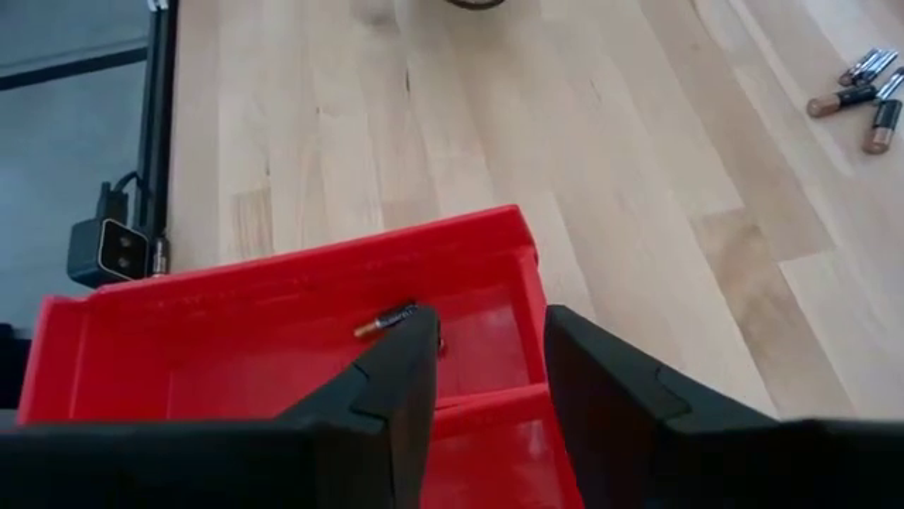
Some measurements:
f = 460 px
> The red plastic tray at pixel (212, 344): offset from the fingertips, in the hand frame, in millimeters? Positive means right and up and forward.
-188, -128, +198
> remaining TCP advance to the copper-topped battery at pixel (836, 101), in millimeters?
301
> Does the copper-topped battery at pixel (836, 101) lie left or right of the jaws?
right
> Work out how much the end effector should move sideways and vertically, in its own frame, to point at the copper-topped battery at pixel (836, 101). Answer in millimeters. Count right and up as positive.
+309, +40
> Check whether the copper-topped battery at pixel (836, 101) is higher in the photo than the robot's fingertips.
yes
